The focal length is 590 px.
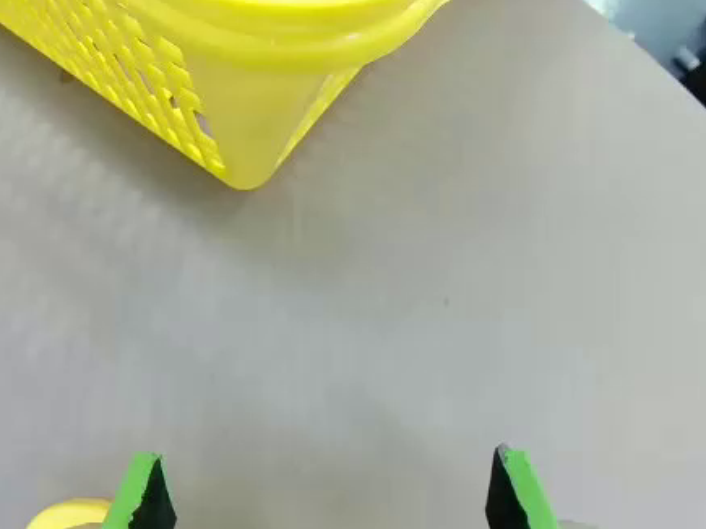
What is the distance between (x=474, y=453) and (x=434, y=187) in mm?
128

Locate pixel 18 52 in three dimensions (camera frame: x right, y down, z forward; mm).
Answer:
(-173, -113, 260)

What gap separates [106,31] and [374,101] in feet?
0.524

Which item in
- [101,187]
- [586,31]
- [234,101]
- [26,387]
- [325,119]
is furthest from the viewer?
[586,31]

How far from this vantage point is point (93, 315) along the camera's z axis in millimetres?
240

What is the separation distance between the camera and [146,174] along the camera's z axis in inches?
10.17

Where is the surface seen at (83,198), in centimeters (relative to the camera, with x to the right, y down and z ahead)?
(-12.3, -3.1, 25.0)

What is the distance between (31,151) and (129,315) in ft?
0.314

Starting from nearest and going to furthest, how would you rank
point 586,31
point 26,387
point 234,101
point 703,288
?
point 234,101 < point 26,387 < point 703,288 < point 586,31

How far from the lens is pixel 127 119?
10.33 inches

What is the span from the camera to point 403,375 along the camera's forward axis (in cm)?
26.0

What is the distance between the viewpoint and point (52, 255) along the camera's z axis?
24.2 cm

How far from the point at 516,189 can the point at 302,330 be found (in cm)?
13.0

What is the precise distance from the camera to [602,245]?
295 millimetres

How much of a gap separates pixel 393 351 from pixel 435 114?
122 mm

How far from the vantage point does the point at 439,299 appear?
271 millimetres

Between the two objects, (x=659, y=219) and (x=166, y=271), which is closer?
(x=166, y=271)

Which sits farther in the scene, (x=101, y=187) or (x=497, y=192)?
(x=497, y=192)

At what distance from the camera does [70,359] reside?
0.768 feet

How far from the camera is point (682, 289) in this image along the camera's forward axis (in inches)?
11.81

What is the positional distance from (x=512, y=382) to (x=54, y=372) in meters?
0.209

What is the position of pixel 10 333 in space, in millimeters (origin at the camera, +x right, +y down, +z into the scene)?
(-153, 30, 231)

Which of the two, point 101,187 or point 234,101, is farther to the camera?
point 101,187
